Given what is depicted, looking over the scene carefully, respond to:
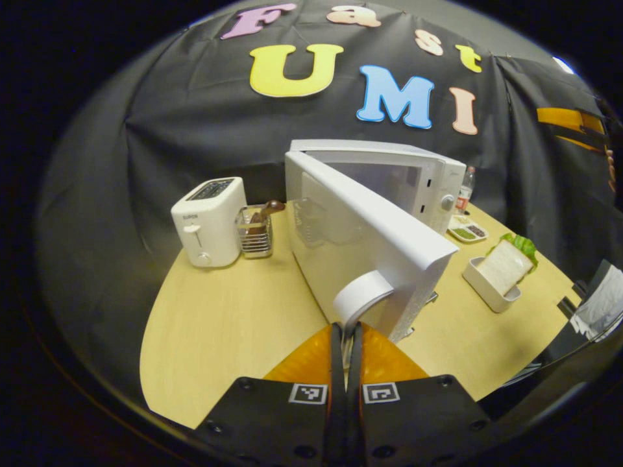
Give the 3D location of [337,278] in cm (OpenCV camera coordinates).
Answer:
(2.8, 5.7, 22.3)

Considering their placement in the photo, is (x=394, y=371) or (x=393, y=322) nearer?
(x=394, y=371)

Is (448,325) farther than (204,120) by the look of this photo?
No

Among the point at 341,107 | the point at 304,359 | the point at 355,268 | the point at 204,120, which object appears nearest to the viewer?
the point at 304,359

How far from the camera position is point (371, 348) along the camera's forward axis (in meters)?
0.098

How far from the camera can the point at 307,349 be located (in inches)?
4.08

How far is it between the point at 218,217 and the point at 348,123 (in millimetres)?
613

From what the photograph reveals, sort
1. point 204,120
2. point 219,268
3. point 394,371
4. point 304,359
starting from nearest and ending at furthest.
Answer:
point 394,371
point 304,359
point 219,268
point 204,120

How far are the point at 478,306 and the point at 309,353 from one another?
0.436m

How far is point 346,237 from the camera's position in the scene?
175 millimetres

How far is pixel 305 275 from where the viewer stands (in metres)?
0.406

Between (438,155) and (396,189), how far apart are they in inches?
7.25

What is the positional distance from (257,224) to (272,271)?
130 mm

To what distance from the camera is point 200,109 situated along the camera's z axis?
524 mm

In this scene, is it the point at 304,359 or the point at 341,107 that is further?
the point at 341,107

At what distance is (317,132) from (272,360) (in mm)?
763

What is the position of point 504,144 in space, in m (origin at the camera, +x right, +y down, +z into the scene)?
(1.077, -0.610, 0.692)

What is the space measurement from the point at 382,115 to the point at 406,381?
90.7cm

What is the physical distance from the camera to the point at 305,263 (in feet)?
1.208

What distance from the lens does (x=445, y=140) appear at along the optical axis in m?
0.731

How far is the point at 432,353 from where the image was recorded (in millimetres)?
248

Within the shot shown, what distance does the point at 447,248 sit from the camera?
0.100 metres

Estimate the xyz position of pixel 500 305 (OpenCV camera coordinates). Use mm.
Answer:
(394, 177, 276)
